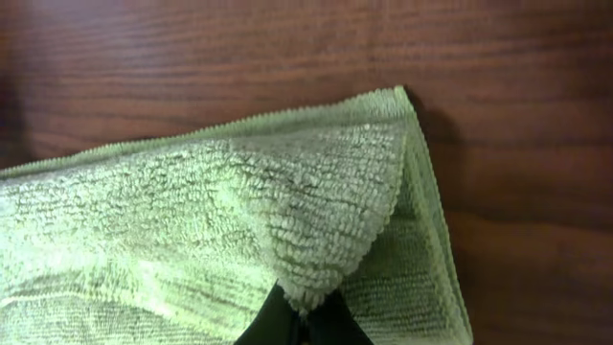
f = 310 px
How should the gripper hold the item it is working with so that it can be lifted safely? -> Pinch a fold of the fabric firmly and lift slowly so it doesn't slip out.
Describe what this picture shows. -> A dark gripper at the bottom edge is at a fold of a pale green, fuzzy cloth lying on a brown wooden surface.
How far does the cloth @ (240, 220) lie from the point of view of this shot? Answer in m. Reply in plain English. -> Somewhere near 0.114 m.
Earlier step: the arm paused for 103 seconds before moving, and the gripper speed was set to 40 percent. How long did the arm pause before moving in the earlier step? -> It paused for 103 seconds.
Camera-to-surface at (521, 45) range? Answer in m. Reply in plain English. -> I'd estimate 0.116 m.
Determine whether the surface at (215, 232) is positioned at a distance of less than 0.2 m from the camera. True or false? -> true
